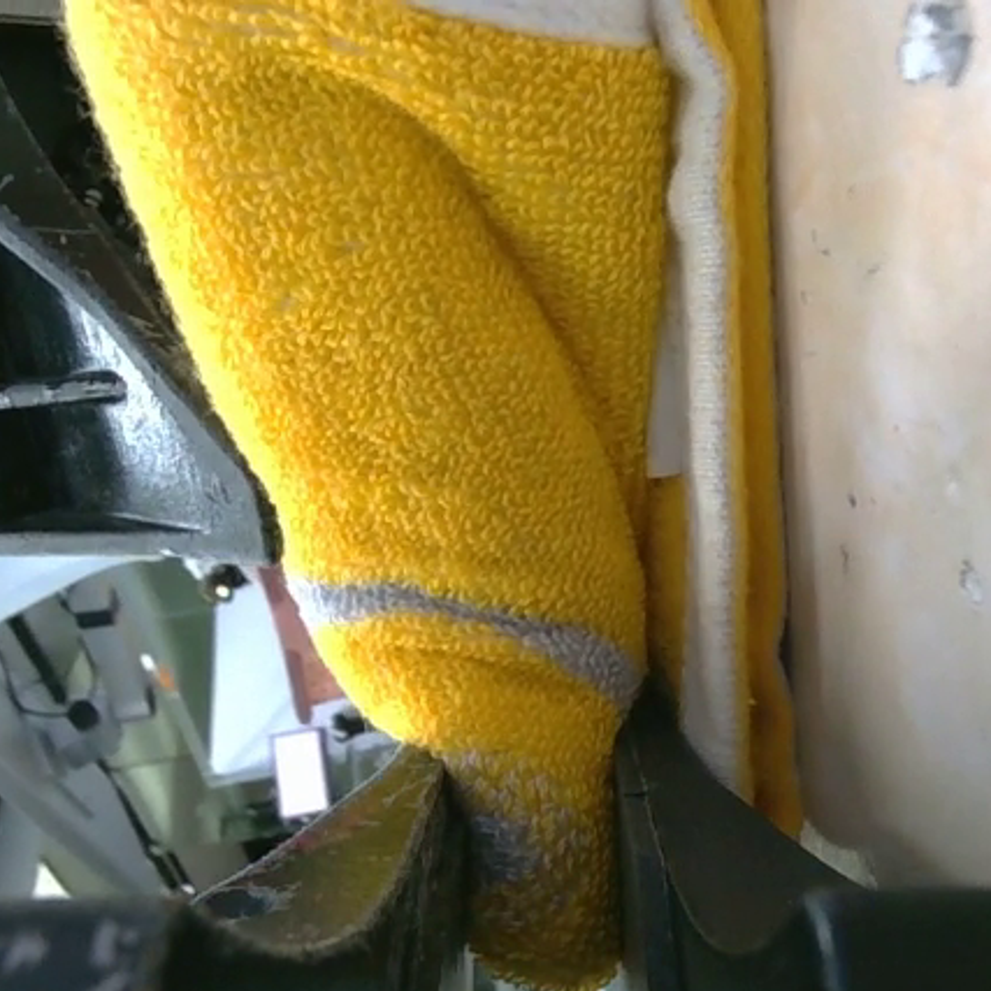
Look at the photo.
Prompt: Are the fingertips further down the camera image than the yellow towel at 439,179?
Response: Yes.

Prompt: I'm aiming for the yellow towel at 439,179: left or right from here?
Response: Going by the photo, left.

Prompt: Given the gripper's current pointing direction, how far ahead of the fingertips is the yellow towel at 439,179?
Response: Approximately 1.1 cm.

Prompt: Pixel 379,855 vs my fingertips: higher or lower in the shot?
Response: In the shot, pixel 379,855 appears lower than the fingertips.

